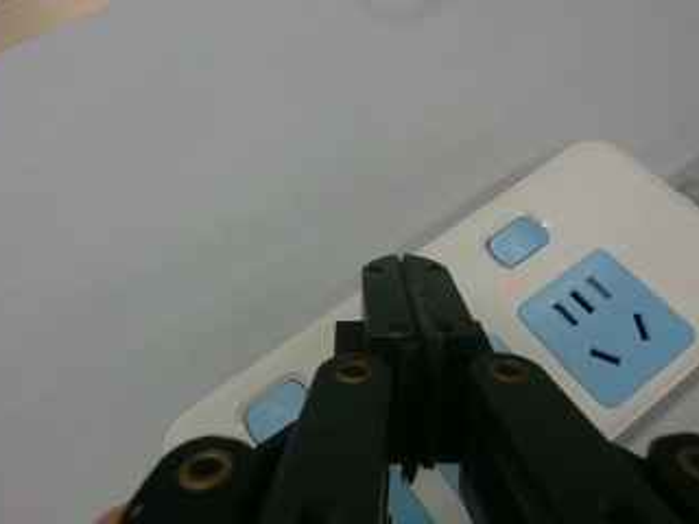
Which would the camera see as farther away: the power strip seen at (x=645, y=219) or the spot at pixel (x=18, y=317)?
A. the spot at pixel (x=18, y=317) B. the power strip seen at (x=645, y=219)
A
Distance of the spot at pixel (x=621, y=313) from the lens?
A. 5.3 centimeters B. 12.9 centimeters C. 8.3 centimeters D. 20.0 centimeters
B
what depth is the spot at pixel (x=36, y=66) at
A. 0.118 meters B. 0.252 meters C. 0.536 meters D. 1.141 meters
B
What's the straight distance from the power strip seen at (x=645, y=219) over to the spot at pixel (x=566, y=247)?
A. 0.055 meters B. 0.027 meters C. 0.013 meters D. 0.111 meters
B
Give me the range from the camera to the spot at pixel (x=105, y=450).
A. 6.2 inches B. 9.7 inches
A
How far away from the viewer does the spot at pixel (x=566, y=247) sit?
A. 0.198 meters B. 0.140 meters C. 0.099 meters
B
